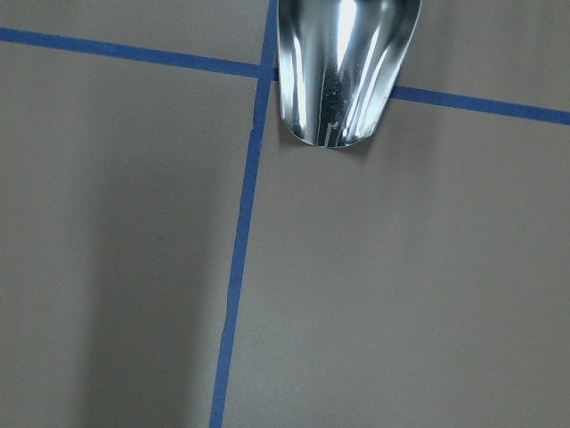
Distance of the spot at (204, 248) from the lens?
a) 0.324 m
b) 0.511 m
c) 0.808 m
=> a)
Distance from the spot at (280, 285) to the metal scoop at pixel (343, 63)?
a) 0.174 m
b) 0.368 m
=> a)
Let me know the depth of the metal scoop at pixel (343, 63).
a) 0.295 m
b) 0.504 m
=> a)
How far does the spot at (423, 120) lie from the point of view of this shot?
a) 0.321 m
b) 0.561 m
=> a)
